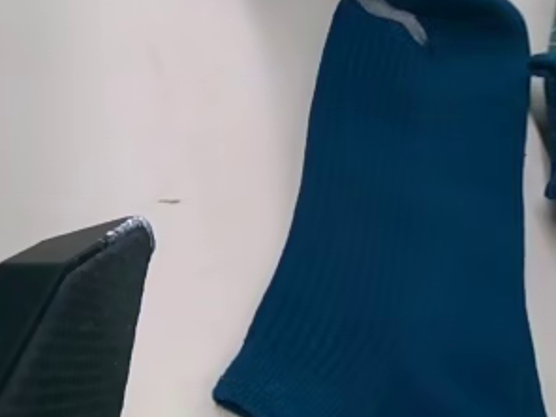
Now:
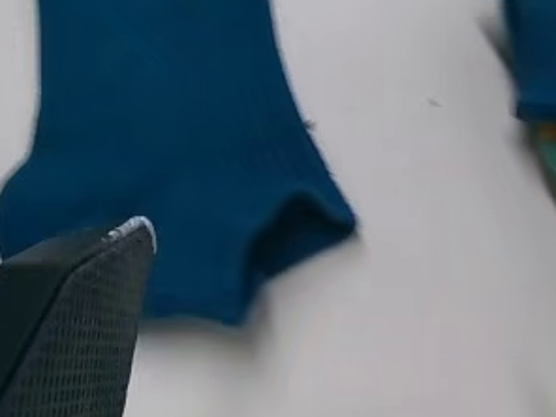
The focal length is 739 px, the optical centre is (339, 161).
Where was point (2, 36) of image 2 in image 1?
[81, 65]
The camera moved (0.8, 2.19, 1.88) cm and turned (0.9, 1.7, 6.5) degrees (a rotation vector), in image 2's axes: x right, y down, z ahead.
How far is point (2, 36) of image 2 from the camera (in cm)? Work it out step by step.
Match in image 1: (81, 65)
Lens distortion: small
Corrected for the turn = (81, 65) rotated by (-0.9, -1.7, -6.5) degrees = (48, 107)
Disparity in y = 107 - 36 = 71 px
Pixels from centre = 107 - 161 = -54 px
Depth = (focal length * move down - pixels from centre * move ahead) / disparity = (739 * 2.19 - (-54) * 1.88) / 71 = (1618.41 - (-101.52)) / 71 = 1719.93 / 71 = 24.2 cm
